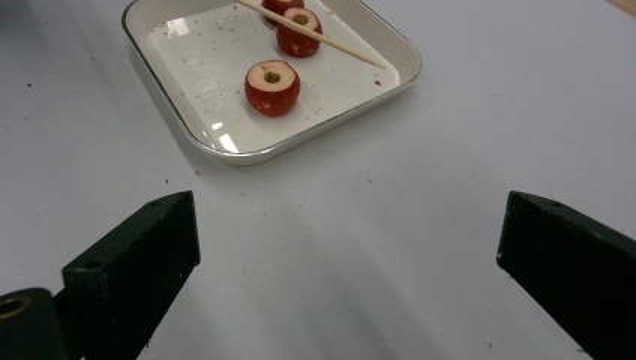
In reality, the cored red fruit at (272,78) is 0.03 m wide.
Looking through the camera, the cored red fruit at (272,78) is about 0.18 m away.
The tray appears at a camera distance of 0.22 m.
